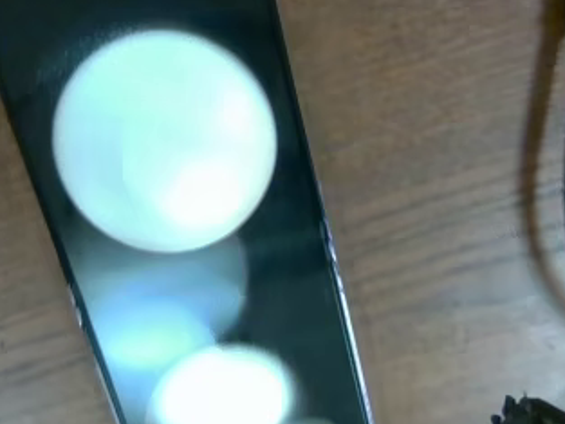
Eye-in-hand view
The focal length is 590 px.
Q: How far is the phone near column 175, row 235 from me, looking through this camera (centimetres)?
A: 15.2 cm.
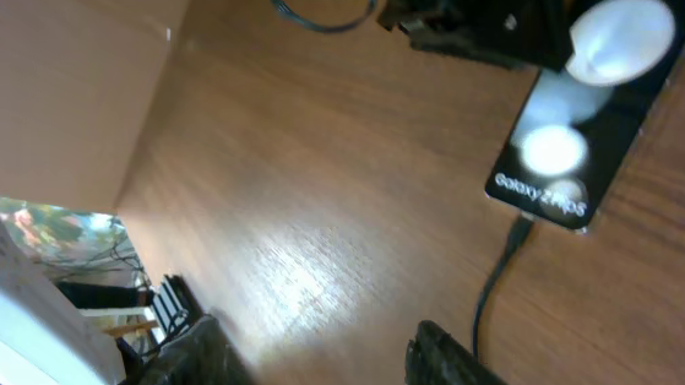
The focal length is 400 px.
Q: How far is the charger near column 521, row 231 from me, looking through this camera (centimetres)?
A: 27.5 cm.
